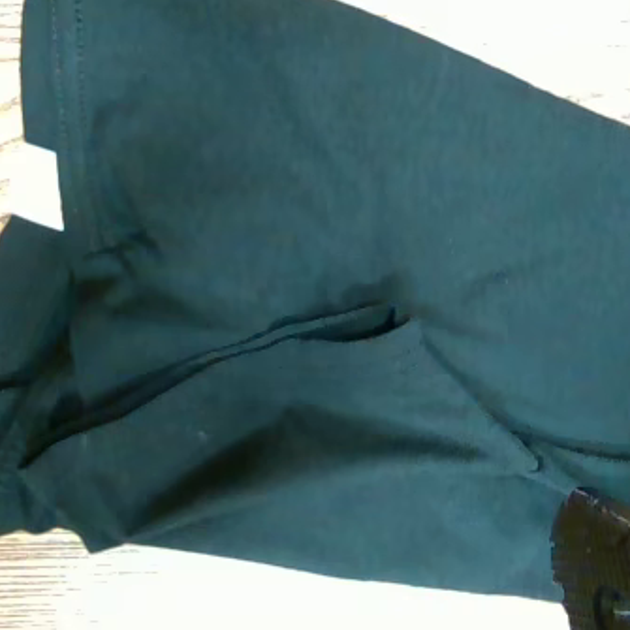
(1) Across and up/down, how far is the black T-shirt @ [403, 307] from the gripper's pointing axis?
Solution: right: 0.053 metres, then down: 0.039 metres
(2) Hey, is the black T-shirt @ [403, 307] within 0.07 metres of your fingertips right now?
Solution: no
